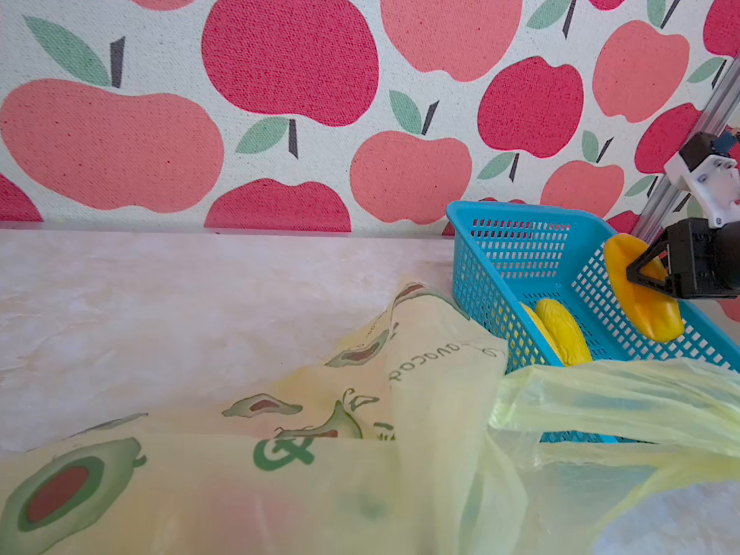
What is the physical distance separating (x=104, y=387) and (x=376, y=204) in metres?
0.380

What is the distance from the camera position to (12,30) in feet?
1.456

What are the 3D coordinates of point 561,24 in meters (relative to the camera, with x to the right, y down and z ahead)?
(0.256, -0.315, 0.561)

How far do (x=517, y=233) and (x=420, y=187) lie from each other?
161mm

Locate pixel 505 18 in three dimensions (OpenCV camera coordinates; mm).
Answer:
(171, -303, 541)

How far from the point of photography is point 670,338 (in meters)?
0.378

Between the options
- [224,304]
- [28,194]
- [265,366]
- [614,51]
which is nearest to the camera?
[265,366]

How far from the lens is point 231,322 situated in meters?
0.455

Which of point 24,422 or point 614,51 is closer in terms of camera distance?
point 24,422

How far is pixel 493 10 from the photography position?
532mm

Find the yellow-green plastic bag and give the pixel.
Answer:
(206, 504)

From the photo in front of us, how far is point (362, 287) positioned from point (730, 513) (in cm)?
44.5

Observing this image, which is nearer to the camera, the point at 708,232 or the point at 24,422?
the point at 708,232

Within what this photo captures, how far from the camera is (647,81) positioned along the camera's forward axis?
642 mm

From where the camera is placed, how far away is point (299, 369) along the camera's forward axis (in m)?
0.404

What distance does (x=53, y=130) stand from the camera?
495mm

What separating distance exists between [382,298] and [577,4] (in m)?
0.440

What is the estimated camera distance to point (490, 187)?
2.235ft
